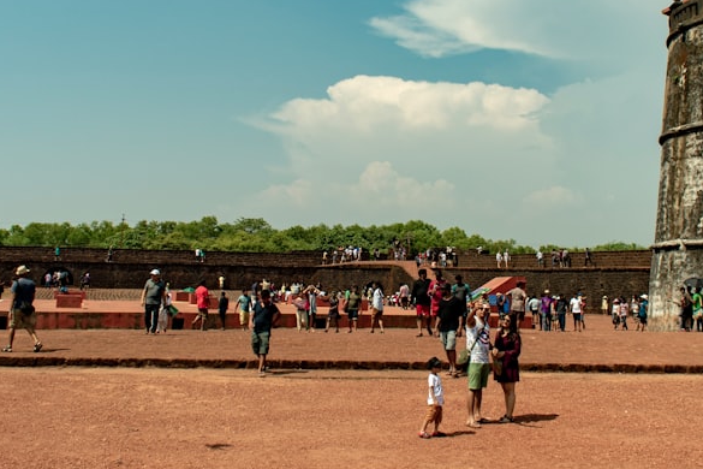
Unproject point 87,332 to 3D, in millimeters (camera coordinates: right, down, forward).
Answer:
(-5048, 1848, 16049)

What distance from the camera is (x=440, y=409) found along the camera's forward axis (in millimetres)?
7055

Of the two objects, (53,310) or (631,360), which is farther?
(53,310)

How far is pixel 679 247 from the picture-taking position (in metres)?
21.8

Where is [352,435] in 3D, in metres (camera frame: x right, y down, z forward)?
(0.02, 1.73, 7.18)

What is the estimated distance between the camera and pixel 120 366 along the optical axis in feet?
35.7

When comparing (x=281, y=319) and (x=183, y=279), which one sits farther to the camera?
(x=183, y=279)

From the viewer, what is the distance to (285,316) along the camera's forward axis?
2016 cm

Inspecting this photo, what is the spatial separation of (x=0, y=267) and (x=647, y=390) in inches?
1159

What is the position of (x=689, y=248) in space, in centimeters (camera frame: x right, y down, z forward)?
(907, 37, 2144)

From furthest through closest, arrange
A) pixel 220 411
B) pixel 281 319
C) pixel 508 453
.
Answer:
pixel 281 319
pixel 220 411
pixel 508 453

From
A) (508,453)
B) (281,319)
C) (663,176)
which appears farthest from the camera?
(663,176)

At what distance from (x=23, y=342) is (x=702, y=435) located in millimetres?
10169

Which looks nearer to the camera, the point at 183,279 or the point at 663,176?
the point at 663,176

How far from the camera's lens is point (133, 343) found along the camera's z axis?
44.6ft

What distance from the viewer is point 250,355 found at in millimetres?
11791

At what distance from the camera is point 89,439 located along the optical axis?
690 cm

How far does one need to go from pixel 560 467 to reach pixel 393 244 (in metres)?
35.8

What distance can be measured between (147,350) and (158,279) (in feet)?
12.4

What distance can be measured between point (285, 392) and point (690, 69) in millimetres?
17244

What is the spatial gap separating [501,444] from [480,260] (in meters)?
29.8

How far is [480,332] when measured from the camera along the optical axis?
7.64 meters

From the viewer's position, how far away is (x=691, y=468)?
19.9 feet
